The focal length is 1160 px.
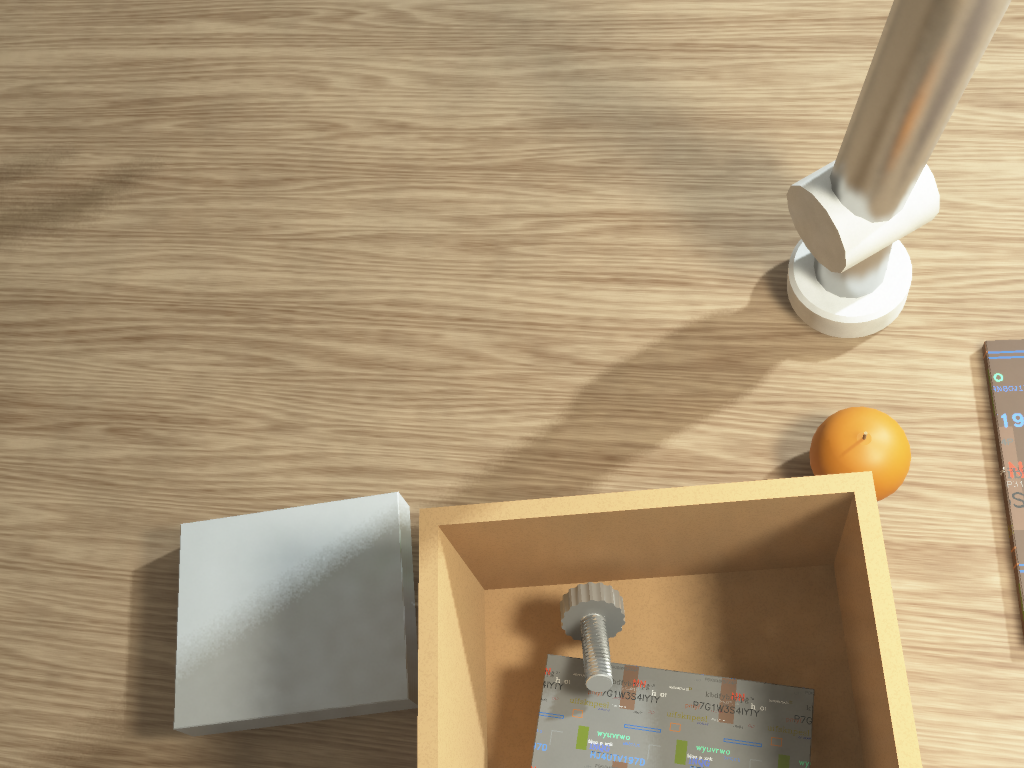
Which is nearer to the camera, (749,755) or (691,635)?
(749,755)

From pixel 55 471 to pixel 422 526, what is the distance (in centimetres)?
44.1

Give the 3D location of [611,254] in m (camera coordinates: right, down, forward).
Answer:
(0.090, -0.117, 1.050)

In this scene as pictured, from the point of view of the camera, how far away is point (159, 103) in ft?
4.002

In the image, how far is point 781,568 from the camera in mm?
902

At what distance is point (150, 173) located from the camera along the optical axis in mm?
1182

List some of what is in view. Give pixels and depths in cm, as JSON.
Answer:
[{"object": "box", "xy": [296, 616], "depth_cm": 91.5}]

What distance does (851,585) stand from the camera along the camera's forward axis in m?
0.805

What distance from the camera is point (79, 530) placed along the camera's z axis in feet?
3.357

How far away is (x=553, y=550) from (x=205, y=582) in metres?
0.296

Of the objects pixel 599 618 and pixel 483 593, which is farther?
pixel 483 593

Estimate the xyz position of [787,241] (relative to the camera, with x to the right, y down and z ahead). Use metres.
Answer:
(0.243, -0.126, 1.026)

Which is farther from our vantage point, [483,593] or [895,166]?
[483,593]

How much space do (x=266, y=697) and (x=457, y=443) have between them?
0.259 meters

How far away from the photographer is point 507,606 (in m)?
0.926

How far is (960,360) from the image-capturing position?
95.2cm

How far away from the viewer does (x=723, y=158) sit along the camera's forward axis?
3.521 ft

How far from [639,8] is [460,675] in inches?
27.48
